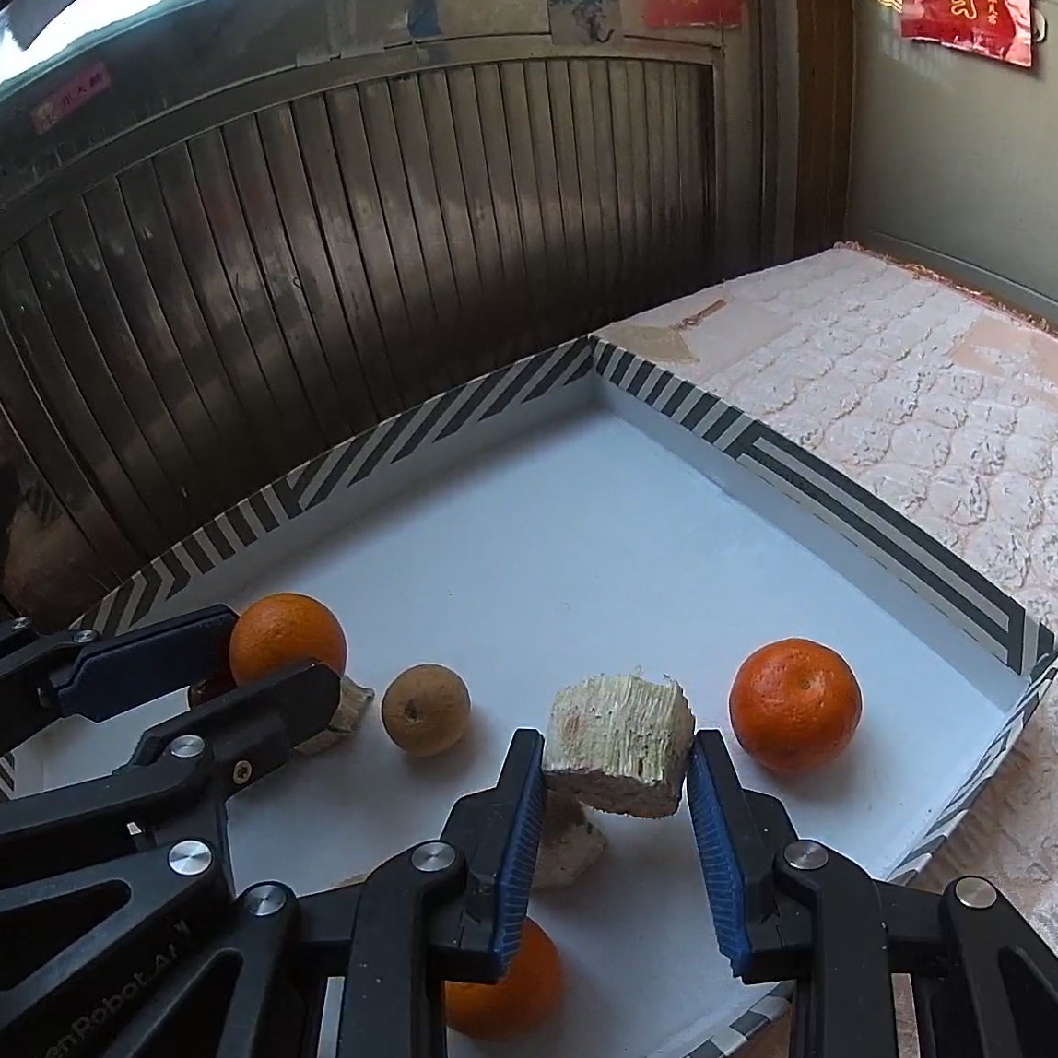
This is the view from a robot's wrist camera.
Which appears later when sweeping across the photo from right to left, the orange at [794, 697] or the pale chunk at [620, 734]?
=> The pale chunk
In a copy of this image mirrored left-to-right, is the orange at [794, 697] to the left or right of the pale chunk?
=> Left
